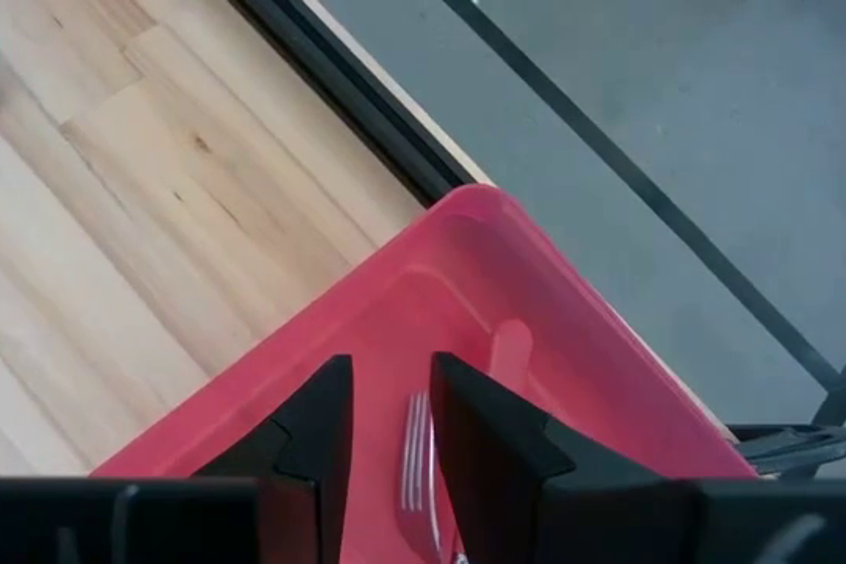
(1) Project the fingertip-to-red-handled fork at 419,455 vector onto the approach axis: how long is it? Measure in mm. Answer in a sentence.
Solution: The approach depth from the fingertips to the red-handled fork at 419,455 is about 86 mm.
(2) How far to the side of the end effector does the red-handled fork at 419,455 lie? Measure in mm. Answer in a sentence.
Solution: For the fingers to line up with the red-handled fork at 419,455, the hand should shift 20 mm right.
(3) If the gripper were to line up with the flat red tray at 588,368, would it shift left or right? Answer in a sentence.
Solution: In this image, the flat red tray at 588,368 sits on the gripper's right.
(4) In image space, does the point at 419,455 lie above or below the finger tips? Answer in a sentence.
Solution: The point at 419,455 appears below the finger tips in the photo.
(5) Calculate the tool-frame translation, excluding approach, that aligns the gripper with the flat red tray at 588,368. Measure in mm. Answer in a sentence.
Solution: To line the gripper up with the flat red tray at 588,368 in its own frame, it should move 91 mm right and 53 mm down.
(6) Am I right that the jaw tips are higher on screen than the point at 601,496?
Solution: Yes.
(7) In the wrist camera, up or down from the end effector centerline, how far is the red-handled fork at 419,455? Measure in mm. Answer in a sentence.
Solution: The gripper-frame vertical offset from the gripper line to the red-handled fork at 419,455 comes out to 92 mm down.
